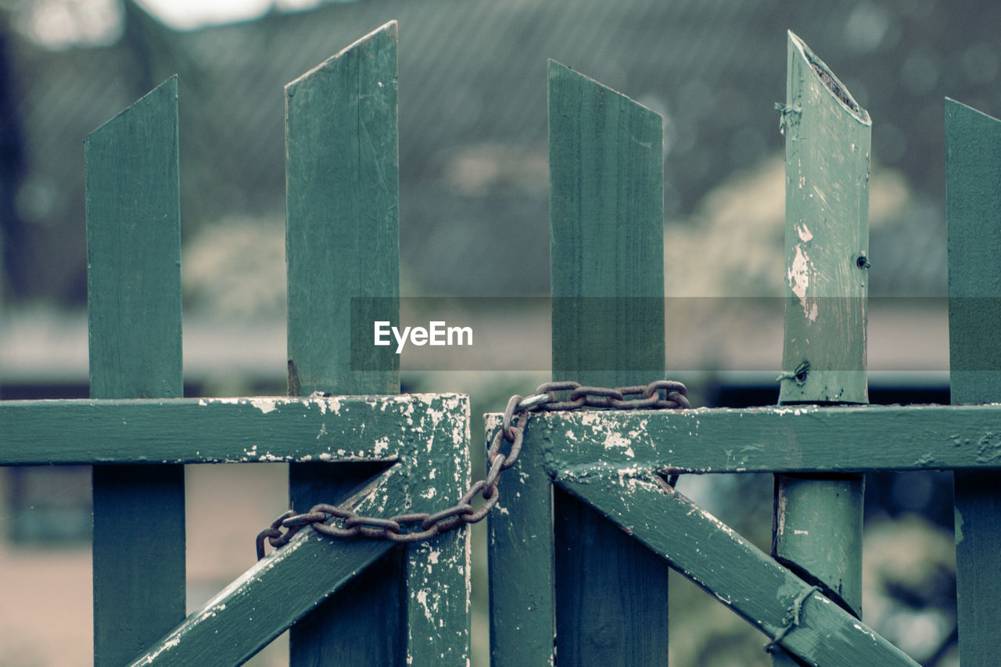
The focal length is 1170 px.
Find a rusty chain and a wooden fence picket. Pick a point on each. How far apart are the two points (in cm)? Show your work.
Rusty chain: pixel (493, 473), depth ≈ 88.2 cm
Wooden fence picket: pixel (325, 293), depth ≈ 94.7 cm
Difference across the image ≈ 19.4 cm
Depth difference = 94.7 - 88.2 = 6.5 cm
Total distance = √(difference across the image² + depth difference²) = √(19.4² + 6.5²) = 20.5 cm
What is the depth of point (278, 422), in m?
0.90
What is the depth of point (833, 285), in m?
0.94
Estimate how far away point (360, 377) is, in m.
0.95
